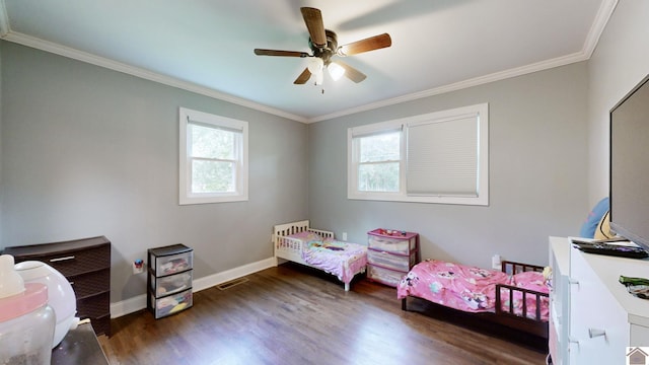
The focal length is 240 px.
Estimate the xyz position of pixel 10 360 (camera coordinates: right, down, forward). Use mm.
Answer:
(-653, 370, 502)

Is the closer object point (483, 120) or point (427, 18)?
point (427, 18)

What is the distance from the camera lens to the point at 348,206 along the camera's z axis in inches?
157

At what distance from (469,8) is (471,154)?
1675 mm

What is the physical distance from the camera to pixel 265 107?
3803 mm

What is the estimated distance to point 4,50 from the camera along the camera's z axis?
1.96 m

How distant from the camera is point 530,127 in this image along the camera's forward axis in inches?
101

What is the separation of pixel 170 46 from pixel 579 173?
4.02 meters

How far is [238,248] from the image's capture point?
11.5 ft

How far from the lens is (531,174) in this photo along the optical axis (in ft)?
8.44

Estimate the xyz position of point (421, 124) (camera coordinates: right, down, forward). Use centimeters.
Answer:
(130, -79, 325)

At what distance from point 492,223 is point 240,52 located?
323cm

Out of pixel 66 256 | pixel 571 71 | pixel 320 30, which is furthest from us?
pixel 571 71

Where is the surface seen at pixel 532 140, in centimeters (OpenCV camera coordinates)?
(221, -45, 257)

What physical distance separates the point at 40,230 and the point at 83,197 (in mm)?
386

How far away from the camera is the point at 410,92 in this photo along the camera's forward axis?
10.6 ft

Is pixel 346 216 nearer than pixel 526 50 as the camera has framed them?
No

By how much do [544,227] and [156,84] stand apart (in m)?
4.47

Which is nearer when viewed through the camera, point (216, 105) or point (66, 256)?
point (66, 256)

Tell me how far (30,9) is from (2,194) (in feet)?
4.69

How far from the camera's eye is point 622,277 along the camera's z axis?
28.3 inches

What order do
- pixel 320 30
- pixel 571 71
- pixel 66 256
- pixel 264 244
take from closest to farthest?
pixel 320 30
pixel 66 256
pixel 571 71
pixel 264 244

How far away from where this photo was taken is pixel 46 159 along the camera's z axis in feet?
6.96
